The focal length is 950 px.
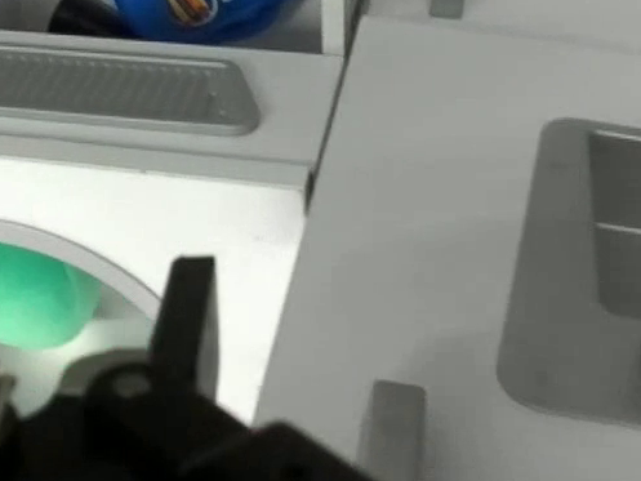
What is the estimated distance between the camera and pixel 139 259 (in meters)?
0.349

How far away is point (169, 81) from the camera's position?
13.97 inches

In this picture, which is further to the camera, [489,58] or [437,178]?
[489,58]

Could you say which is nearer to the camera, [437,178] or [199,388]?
[199,388]

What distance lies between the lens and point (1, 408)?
0.360ft

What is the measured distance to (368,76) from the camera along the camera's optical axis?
0.360 m

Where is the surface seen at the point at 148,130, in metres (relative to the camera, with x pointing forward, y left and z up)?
(0.336, 0.061, 0.039)

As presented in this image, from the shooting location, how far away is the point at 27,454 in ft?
0.363

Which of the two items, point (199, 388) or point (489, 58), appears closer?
point (199, 388)

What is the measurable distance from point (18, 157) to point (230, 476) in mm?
254

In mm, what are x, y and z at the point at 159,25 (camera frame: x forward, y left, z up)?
(522, 90, 121)

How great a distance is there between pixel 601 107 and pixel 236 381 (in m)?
0.178

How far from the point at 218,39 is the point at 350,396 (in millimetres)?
317

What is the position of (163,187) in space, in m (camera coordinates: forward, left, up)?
(0.321, 0.054, 0.018)

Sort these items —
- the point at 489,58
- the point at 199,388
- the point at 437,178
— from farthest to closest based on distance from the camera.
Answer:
1. the point at 489,58
2. the point at 437,178
3. the point at 199,388

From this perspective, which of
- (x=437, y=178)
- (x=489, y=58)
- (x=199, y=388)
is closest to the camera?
(x=199, y=388)

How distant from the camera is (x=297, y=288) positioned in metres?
0.286

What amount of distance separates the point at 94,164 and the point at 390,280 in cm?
11.0

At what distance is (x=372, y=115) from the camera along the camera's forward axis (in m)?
0.343

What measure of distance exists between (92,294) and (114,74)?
3.80 inches

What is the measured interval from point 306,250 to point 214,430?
0.198 metres

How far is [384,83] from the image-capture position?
14.07 inches

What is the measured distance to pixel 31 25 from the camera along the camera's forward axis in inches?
23.36
